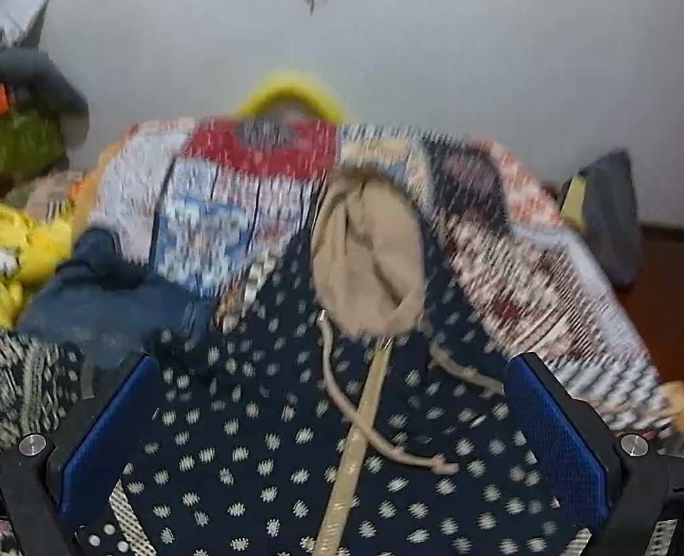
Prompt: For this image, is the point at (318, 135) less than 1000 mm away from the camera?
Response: Yes

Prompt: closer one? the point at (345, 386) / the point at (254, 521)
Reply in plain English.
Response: Pretty sure it's the point at (254, 521).

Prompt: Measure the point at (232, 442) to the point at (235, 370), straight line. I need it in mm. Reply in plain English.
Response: Estimated: 66 mm.

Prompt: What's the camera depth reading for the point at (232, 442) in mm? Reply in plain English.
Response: Approximately 286 mm.

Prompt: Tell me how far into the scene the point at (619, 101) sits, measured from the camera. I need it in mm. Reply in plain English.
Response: 1155 mm from the camera.

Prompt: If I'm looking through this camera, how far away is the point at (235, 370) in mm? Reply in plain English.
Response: It's about 332 mm away.

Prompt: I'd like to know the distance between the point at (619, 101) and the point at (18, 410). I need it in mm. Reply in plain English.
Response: It's about 1771 mm.

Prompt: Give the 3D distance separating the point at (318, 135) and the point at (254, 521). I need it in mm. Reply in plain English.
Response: My estimate is 602 mm.

